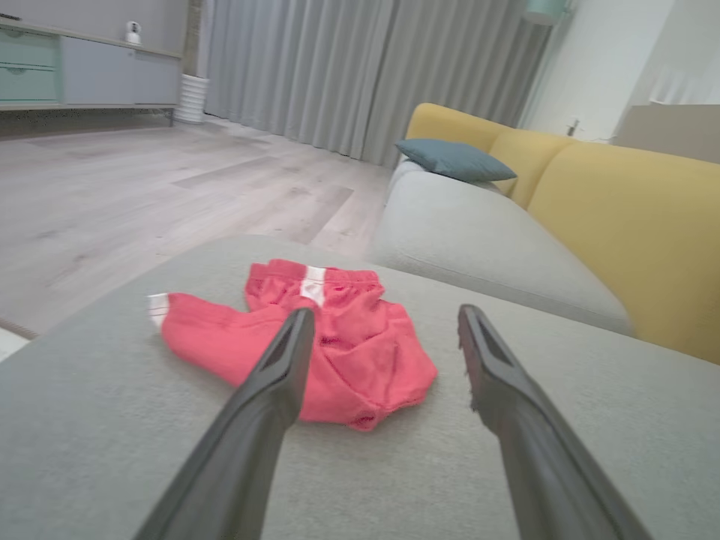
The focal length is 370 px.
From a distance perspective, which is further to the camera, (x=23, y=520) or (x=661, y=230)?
(x=661, y=230)

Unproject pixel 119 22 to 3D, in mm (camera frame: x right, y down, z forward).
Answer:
(-1602, -1650, 2516)

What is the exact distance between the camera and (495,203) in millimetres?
1315

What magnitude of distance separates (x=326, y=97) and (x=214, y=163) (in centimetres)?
185.6

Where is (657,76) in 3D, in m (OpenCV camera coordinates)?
(1.330, -0.871, 1.546)

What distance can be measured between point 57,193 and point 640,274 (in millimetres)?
1843

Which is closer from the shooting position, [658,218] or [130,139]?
[658,218]

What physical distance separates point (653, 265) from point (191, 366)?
91.3 centimetres

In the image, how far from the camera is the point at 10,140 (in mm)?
1741

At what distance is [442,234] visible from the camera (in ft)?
2.616

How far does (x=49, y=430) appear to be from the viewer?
217 mm

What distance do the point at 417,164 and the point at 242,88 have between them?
2682 millimetres

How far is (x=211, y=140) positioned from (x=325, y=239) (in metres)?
1.767

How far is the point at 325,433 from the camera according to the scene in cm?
24.6

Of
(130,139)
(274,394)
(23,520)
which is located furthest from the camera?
(130,139)

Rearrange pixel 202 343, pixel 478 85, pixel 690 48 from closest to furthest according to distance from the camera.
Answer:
pixel 202 343 → pixel 690 48 → pixel 478 85

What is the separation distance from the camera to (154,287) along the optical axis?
1.225ft

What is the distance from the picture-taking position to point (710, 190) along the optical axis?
0.685 meters

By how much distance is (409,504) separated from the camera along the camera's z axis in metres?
0.215

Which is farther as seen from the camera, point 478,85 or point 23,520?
point 478,85

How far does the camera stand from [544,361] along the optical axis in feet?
1.228

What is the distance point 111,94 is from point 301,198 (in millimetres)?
1319

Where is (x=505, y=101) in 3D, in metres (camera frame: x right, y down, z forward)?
(1.381, -1.599, 3.434)
